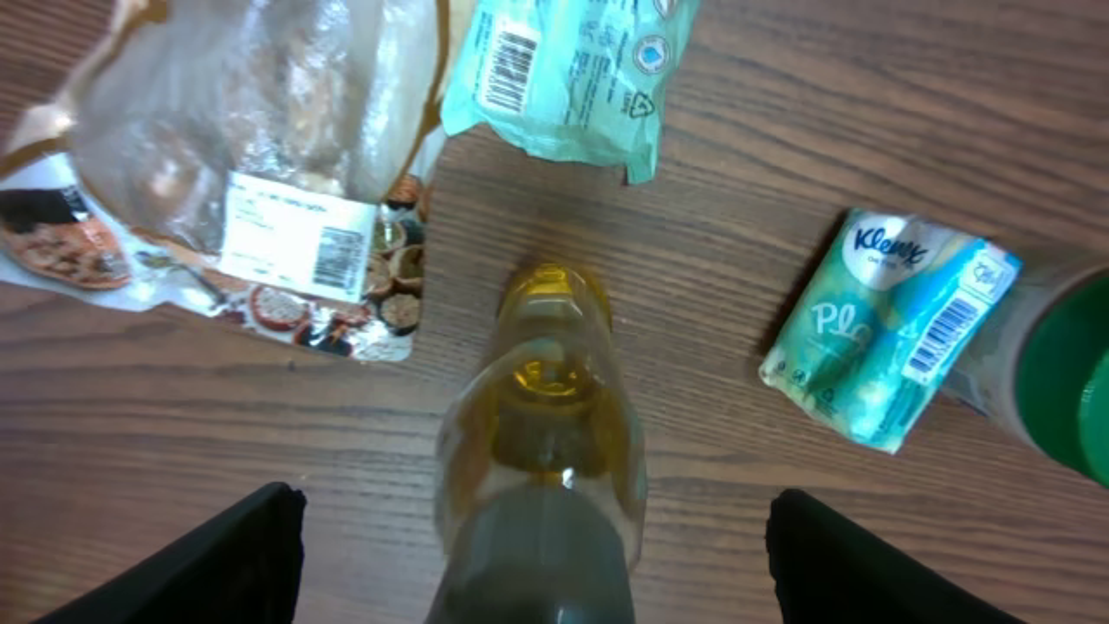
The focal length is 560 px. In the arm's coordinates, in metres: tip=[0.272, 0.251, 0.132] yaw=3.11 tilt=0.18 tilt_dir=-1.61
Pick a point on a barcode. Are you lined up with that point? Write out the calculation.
Barcode: at (517, 40)
Going straight down, the gripper lands at: (548, 516)
Gap right in the image ≈ -0.012 m
Gap up in the image ≈ 0.098 m
Image right, in the arm's axes = (cos(yaw), sin(yaw)) = (cos(3.11), sin(3.11)) = (-1.000, 0.032)
Image up, in the arm's axes = (-sin(yaw), cos(yaw)) = (-0.032, -1.000)
Move = gap right × image right + gap up × image up = -0.012 × (-1.000, 0.032) + 0.098 × (-0.032, -1.000) = (0.009, -0.098) m
Goal = tip + move = (0.272, 0.251) + (0.009, -0.098) = (0.281, 0.153) m
Length of the move = √(0.009² + (-0.098)²) = 0.098 m
Lined up (within 0.02 m)? 0.098 ≥ 0.02, so no
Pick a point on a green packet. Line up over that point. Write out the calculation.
Green packet: at (567, 63)
Going straight down, the gripper lands at: (548, 516)
Gap right in the image ≈ 0.005 m
Gap up in the image ≈ 0.091 m
Image right, in the arm's axes = (cos(yaw), sin(yaw)) = (cos(3.11), sin(3.11)) = (-1.000, 0.032)
Image up, in the arm's axes = (-sin(yaw), cos(yaw)) = (-0.032, -1.000)
Move = gap right × image right + gap up × image up = 0.005 × (-1.000, 0.032) + 0.091 × (-0.032, -1.000) = (-0.008, -0.091) m
Goal = tip + move = (0.272, 0.251) + (-0.008, -0.091) = (0.264, 0.160) m
Length of the move = √((-0.008)² + (-0.091)²) = 0.091 m
Already lined up (within 0.02 m)? 0.091 ≥ 0.02, so no
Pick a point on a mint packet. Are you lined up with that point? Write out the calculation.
Mint packet: at (910, 283)
Going straight down, the gripper lands at: (548, 516)
Gap right in the image ≈ 0.116 m
Gap up in the image ≈ 0.022 m
Image right, in the arm's axes = (cos(yaw), sin(yaw)) = (cos(3.11), sin(3.11)) = (-1.000, 0.032)
Image up, in the arm's axes = (-sin(yaw), cos(yaw)) = (-0.032, -1.000)
Move = gap right × image right + gap up × image up = 0.116 × (-1.000, 0.032) + 0.022 × (-0.032, -1.000) = (-0.117, -0.018) m
Goal = tip + move = (0.272, 0.251) + (-0.117, -0.018) = (0.155, 0.233) m
Length of the move = √((-0.117)² + (-0.018)²) = 0.118 m
Lined up (within 0.02 m)? 0.118 ≥ 0.02, so no
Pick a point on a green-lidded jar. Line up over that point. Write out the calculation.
Green-lidded jar: at (1030, 375)
Going straight down, the gripper lands at: (548, 516)
Gap right in the image ≈ 0.141 m
Gap up in the image ≈ -0.001 m
Image right, in the arm's axes = (cos(yaw), sin(yaw)) = (cos(3.11), sin(3.11)) = (-1.000, 0.032)
Image up, in the arm's axes = (-sin(yaw), cos(yaw)) = (-0.032, -1.000)
Move = gap right × image right + gap up × image up = 0.141 × (-1.000, 0.032) + (-0.001) × (-0.032, -1.000) = (-0.141, 0.006) m
Goal = tip + move = (0.272, 0.251) + (-0.141, 0.006) = (0.131, 0.257) m
Length of the move = √((-0.141)² + 0.006²) = 0.141 m
Already lined up (within 0.02 m)? 0.141 ≥ 0.02, so no
